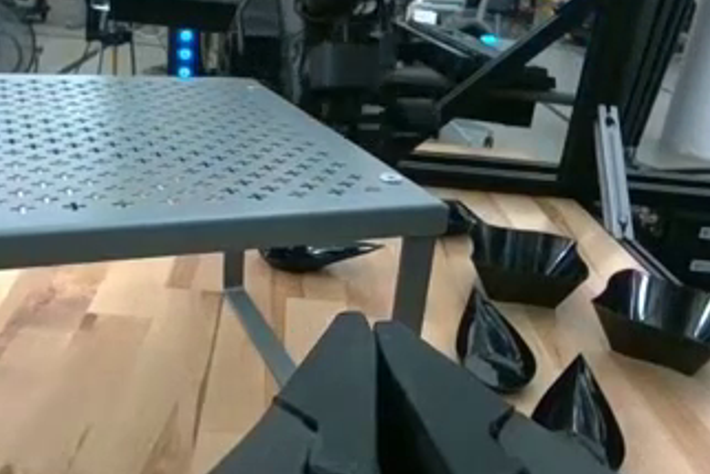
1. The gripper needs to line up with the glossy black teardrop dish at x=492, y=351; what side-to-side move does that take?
right: 10.0 cm
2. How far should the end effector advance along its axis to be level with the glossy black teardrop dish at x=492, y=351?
29.5 cm
